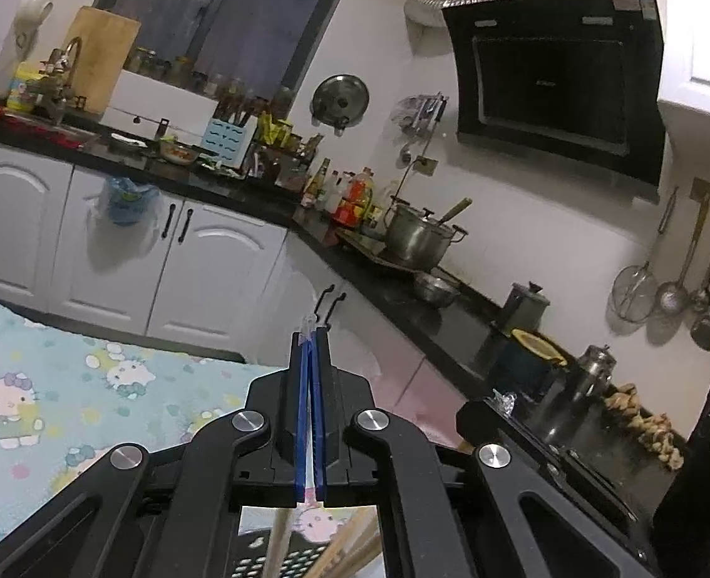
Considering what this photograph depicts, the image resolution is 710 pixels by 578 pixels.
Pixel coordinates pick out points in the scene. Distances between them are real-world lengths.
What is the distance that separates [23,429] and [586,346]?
1304 millimetres

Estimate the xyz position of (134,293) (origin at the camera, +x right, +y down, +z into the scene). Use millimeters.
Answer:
(-805, 30, 1259)

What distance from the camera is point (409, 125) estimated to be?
183.1 cm

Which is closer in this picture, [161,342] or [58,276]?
[58,276]

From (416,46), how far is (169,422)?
7.276 feet

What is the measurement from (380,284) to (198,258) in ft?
2.293

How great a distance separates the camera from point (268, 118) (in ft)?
5.453

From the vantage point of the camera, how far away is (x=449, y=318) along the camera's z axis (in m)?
0.998

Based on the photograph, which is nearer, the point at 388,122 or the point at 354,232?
the point at 354,232

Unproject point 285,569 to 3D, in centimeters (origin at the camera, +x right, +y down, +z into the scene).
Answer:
(-5.3, 26.0, 28.2)

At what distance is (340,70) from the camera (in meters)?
1.770

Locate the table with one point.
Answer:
(10, 394)

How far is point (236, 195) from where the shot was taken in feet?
4.473

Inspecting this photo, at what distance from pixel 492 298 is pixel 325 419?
4.438 feet

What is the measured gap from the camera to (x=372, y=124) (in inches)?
77.65

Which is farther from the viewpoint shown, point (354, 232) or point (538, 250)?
point (354, 232)

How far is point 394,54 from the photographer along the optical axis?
1861 millimetres

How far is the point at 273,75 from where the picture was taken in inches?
68.18
